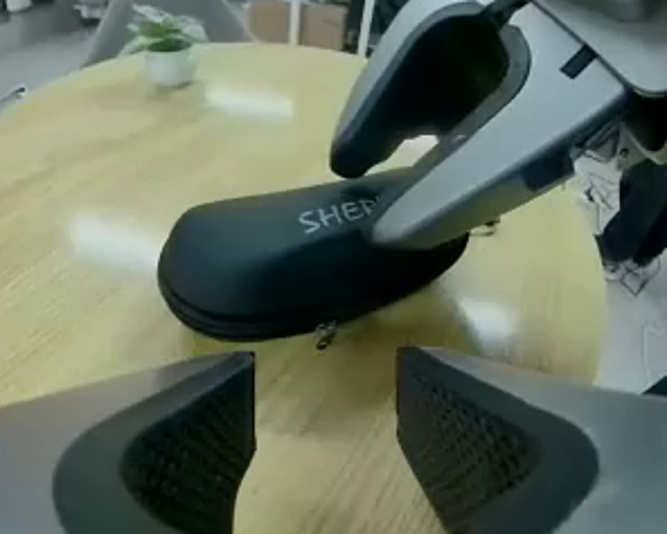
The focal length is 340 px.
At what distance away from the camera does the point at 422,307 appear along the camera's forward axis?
21.3cm

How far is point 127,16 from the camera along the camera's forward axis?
1.836 ft

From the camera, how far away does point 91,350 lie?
170 millimetres

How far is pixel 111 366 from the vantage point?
0.551 ft

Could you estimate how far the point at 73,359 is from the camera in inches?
6.49

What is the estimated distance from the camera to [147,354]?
0.576 feet

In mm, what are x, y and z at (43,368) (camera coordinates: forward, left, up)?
(157, 155, -64)

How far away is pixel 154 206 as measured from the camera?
0.791 feet

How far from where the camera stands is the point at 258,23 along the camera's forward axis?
2.126 m

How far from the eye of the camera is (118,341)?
177 millimetres
